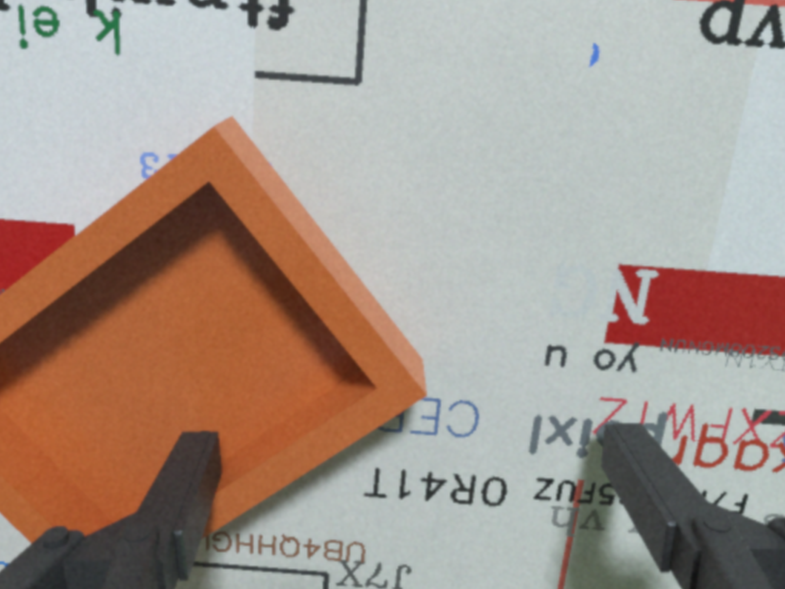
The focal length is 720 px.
Relative to the gripper, where exactly is the tray seen at 165,352: left/right, above/below, ahead/behind?
Options: 5.9cm left, 2.1cm down, 0.8cm forward | 5.9cm right, 2.1cm down, 0.8cm forward | 5.9cm right, 2.1cm up, 0.8cm forward | 5.9cm left, 2.1cm up, 0.8cm forward
5.9cm left, 2.1cm up, 0.8cm forward
Relative to the gripper, where exactly is the point at 212,119: left/right, above/below, ahead/behind?
Options: 4.5cm right, 7.7cm up, 1.0cm forward | 4.5cm right, 7.7cm down, 1.0cm forward | 4.5cm left, 7.7cm up, 1.0cm forward | 4.5cm left, 7.7cm down, 1.0cm forward
4.5cm left, 7.7cm up, 1.0cm forward
Relative to the gripper, where exactly is the point at 466,296: left/right, above/below, ahead/behind?
Options: 1.3cm right, 3.6cm up, 0.9cm forward | 1.3cm right, 3.6cm down, 0.9cm forward
1.3cm right, 3.6cm up, 0.9cm forward
